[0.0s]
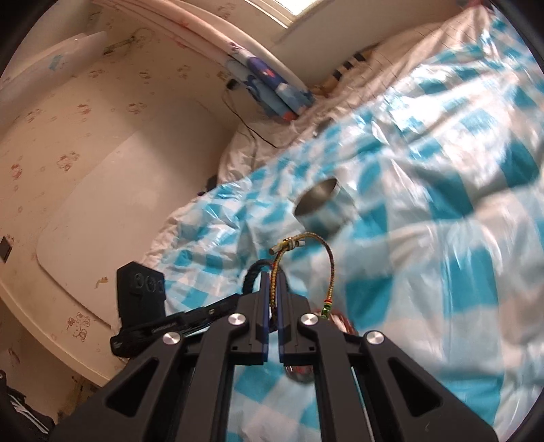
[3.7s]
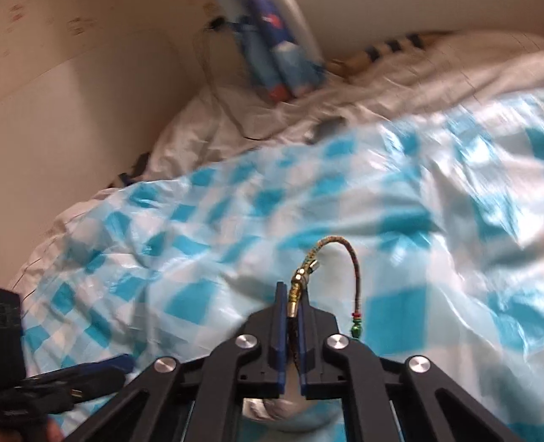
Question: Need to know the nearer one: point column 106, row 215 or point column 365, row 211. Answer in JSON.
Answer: {"estimate": "point column 365, row 211"}

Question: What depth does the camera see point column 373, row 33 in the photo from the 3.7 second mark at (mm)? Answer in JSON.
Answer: {"estimate_mm": 650}

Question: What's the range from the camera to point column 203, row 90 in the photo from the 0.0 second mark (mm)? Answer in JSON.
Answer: {"estimate_mm": 1114}

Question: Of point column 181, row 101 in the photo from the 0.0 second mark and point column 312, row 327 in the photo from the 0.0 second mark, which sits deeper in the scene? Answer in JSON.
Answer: {"estimate": "point column 181, row 101 in the photo from the 0.0 second mark"}

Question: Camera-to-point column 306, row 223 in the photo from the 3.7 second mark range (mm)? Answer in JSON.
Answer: {"estimate_mm": 325}

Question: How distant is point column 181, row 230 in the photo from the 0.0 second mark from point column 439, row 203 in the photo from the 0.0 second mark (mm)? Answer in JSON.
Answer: {"estimate_mm": 679}

